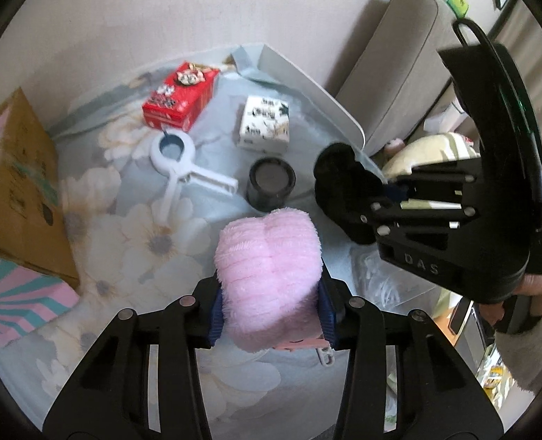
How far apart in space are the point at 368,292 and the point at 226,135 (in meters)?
0.21

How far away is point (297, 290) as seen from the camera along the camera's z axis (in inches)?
3.69

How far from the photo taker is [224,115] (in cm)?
22.2

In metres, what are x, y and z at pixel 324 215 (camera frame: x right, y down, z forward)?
(0.052, -0.004, 0.201)

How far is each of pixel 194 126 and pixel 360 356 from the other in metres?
0.24

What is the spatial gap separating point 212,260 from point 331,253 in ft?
0.34

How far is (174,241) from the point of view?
16.2cm

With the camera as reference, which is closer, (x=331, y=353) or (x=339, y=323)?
(x=339, y=323)

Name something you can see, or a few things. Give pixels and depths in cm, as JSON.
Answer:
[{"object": "black jar", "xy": [272, 184], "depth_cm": 17.7}]

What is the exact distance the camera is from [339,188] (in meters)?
0.14

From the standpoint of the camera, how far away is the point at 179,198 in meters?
0.18

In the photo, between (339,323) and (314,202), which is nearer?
(339,323)

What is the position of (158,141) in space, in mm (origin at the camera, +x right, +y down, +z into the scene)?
(-110, -76, 177)

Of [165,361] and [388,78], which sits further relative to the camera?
[388,78]

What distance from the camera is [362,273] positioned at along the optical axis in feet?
0.62

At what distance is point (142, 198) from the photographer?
0.17 m

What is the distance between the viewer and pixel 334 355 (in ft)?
0.50

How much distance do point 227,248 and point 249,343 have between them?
0.158ft
